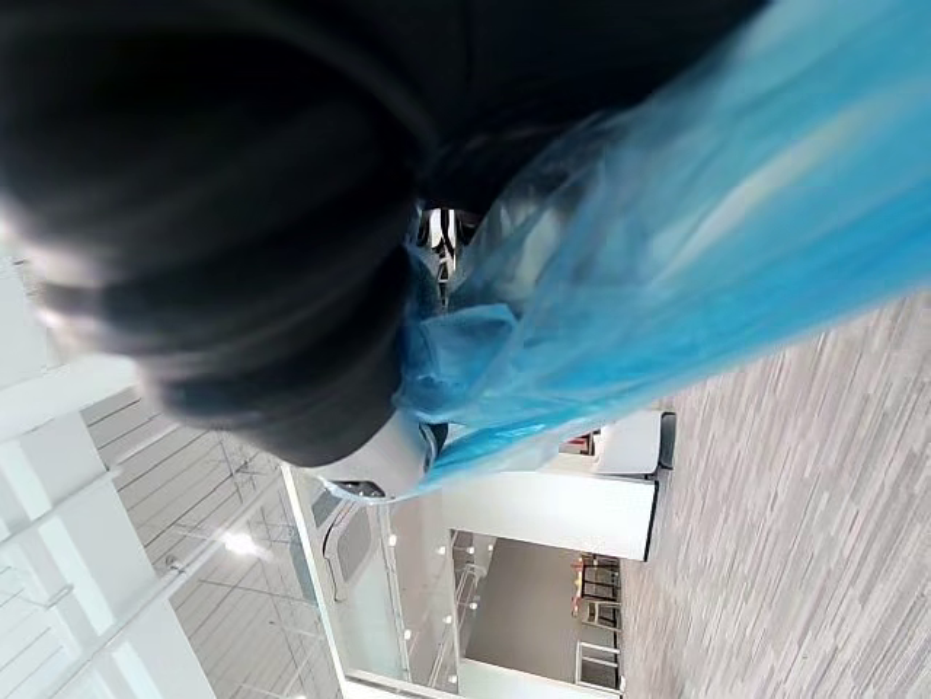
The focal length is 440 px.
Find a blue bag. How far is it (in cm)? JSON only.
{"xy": [700, 226], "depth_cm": 7.6}
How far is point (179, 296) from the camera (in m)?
0.07
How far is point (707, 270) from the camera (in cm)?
7.8
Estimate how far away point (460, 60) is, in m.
0.07
